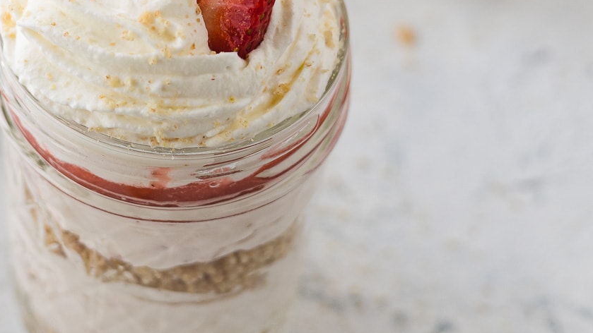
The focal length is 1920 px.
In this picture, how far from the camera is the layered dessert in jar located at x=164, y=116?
0.369 m, roughly.
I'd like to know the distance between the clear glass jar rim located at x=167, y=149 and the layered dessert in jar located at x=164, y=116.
They're about 0.007 m apart.
